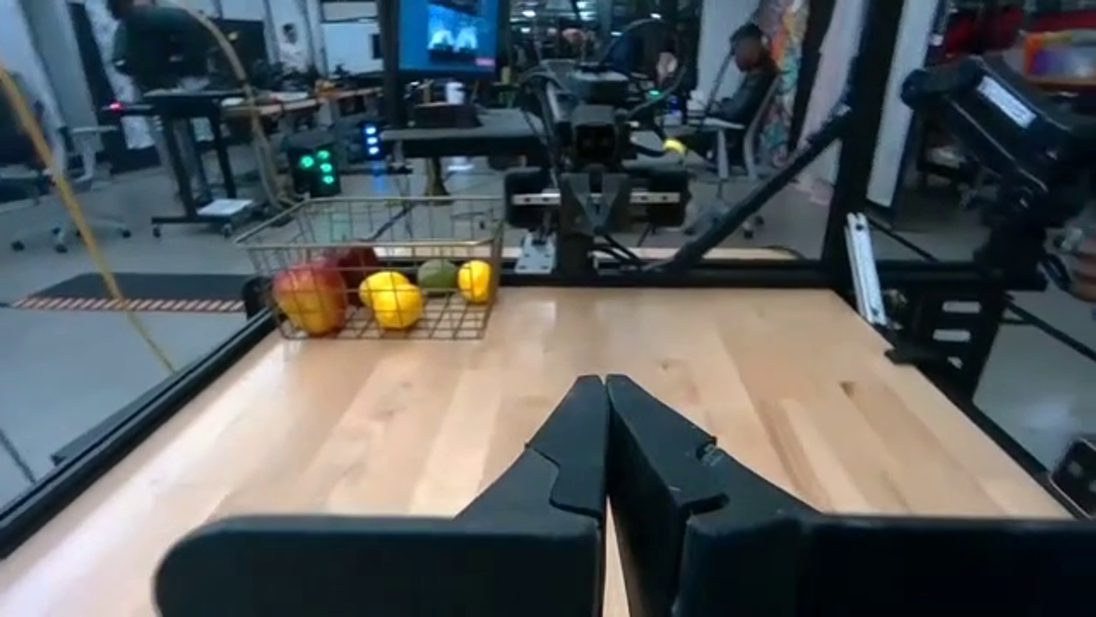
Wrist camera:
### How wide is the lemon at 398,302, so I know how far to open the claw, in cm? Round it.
6 centimetres

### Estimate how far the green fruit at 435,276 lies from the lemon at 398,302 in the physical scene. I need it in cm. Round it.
10 centimetres

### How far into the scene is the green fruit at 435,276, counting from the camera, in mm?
749 millimetres

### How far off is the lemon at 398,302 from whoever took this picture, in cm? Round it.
65 centimetres

